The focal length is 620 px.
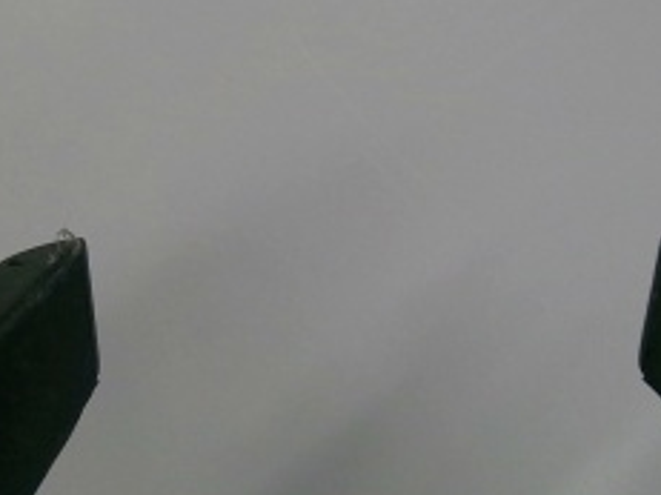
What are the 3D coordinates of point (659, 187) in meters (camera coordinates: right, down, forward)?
(0.100, -0.019, 0.194)

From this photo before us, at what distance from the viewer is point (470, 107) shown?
0.730 ft

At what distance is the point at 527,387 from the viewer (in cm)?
16.1

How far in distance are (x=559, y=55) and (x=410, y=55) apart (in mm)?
55

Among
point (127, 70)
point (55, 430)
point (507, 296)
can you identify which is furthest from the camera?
point (127, 70)

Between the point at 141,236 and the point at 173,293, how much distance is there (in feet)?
0.088

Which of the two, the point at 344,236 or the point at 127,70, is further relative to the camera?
the point at 127,70

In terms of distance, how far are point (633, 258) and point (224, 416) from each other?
0.122 m

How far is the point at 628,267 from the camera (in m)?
0.178

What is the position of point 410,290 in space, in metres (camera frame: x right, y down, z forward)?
(0.023, 0.012, 0.181)

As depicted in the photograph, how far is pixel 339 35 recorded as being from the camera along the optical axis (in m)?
0.255

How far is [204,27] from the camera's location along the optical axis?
269mm

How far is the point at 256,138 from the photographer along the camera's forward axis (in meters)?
0.224

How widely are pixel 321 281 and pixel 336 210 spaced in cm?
2.8

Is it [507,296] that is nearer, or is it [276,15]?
[507,296]

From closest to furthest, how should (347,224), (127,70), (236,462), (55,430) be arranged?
(55,430)
(236,462)
(347,224)
(127,70)

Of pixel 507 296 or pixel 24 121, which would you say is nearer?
pixel 507 296

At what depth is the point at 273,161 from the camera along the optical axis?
216 mm

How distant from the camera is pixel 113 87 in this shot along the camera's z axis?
0.824 ft

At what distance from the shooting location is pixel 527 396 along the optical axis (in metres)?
0.159

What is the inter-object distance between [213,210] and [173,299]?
3.5 cm

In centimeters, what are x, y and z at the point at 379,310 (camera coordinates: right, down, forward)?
(1.4, 1.8, 17.8)

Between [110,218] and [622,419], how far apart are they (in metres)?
0.164
